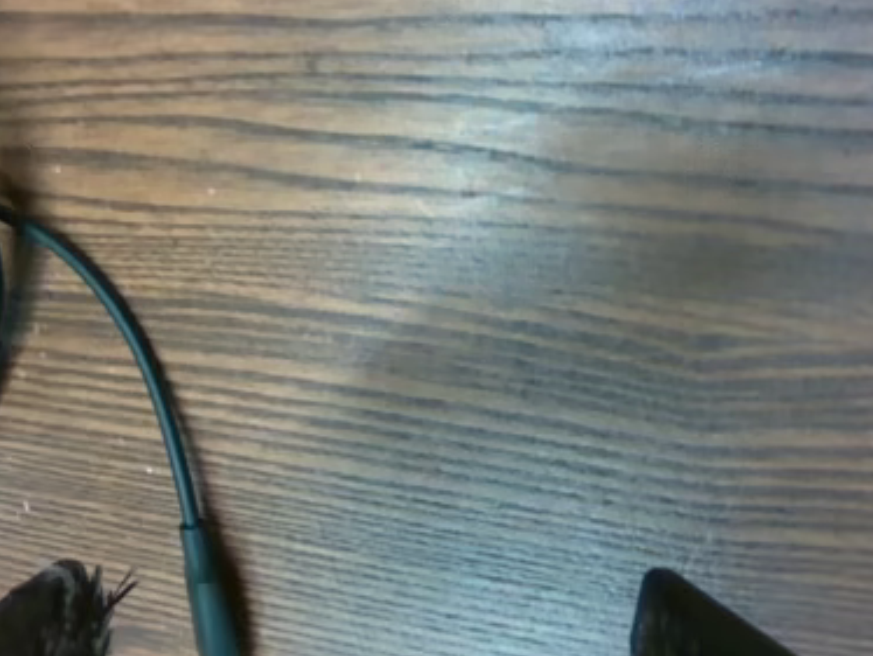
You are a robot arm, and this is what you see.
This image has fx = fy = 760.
[INFO] EE-frame delta to the small plug at 215,636: Left by 1.6 inches; down by 3.1 inches; forward by 2.7 inches.
